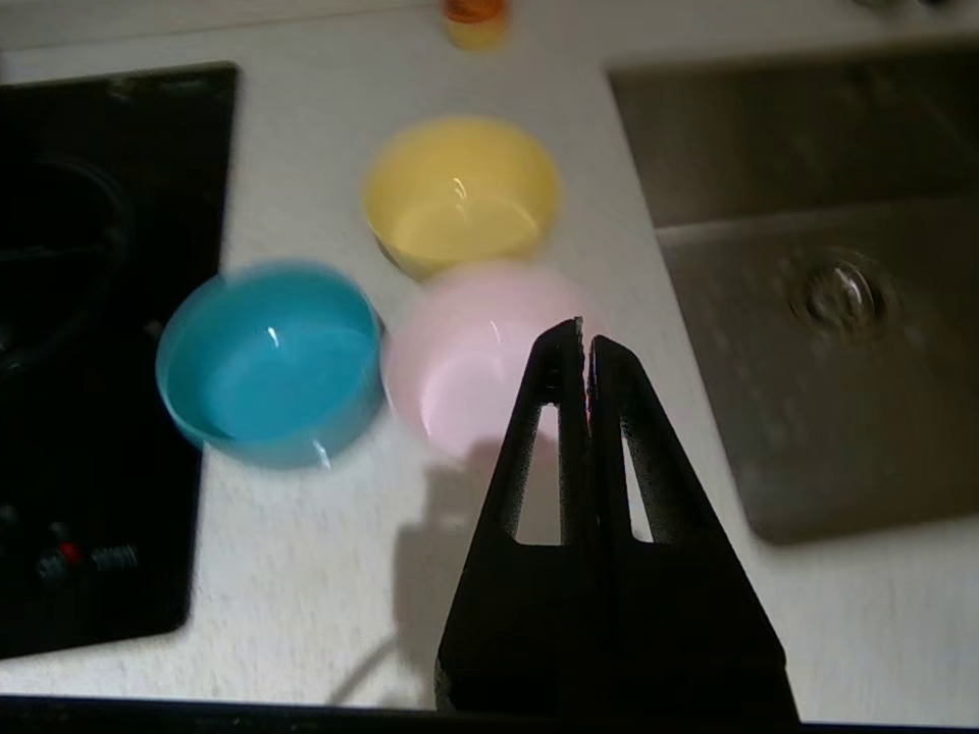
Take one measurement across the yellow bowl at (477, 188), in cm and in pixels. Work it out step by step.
True span: about 12.0 cm
Opposite edges: (364, 210), (557, 174)
Span in the image = sqrt((557 - 364)^2 + (210 - 174)^2) = 196 px
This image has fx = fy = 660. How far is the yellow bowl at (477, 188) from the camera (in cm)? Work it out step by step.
Depth = focal length * true span / span in the image = 660 * 12.0 / 196 = 40.4 cm
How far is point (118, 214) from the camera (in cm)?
44.4
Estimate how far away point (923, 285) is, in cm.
66.8
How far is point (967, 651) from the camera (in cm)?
30.1
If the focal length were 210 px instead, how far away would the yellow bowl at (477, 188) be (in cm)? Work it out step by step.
Depth = focal length * true span / span in the image = 210 * 12.0 / 196 = 12.9 cm
